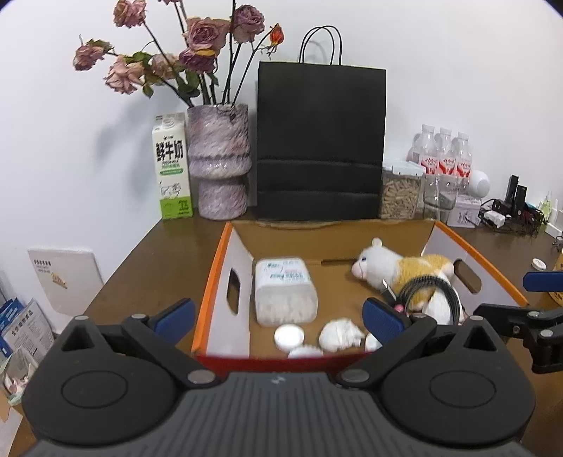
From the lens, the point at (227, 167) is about 492 mm away.
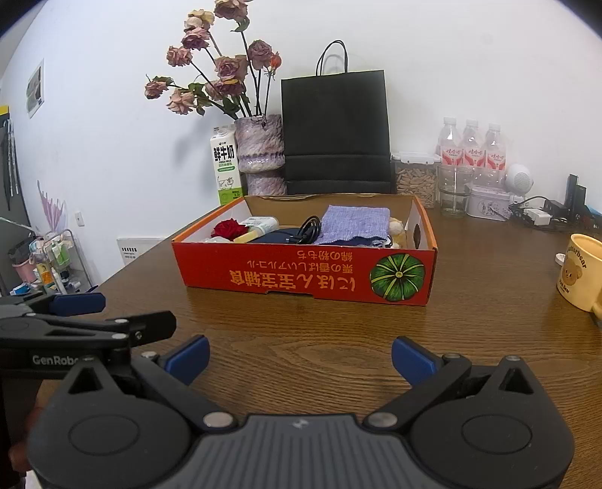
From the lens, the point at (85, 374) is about 64 mm away.
